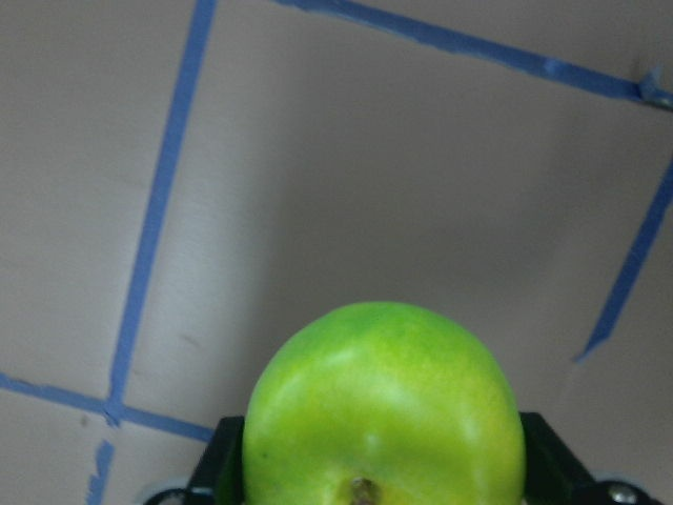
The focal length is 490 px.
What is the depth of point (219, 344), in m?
0.263
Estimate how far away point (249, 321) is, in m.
0.260
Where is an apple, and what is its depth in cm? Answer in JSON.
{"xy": [382, 407], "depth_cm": 12.7}
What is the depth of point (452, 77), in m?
0.231
